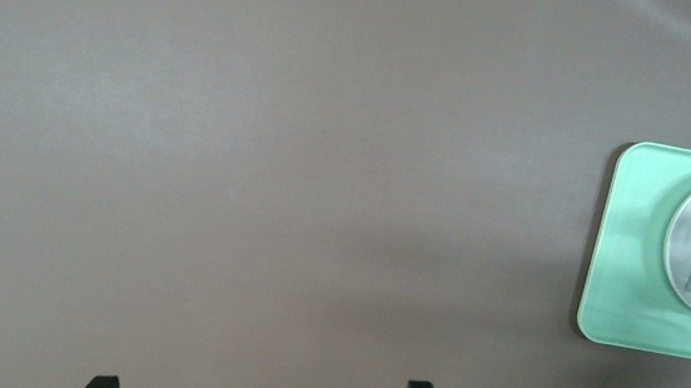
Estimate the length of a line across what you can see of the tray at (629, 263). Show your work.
True size ≈ 27.0 cm
Edge pixels: (633, 144), (633, 348)
Size in pixels = 348 - 144 = 204 px
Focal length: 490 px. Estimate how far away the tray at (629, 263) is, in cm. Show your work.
Distance = focal length × true size / size in pixels = 490 × 27.0 / 204 = 64.9 cm
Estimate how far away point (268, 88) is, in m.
0.599
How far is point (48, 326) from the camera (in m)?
0.627
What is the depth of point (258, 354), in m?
0.636
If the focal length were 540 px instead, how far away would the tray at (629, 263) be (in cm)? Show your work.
Distance = focal length × true size / size in pixels = 540 × 27.0 / 204 = 71.5 cm
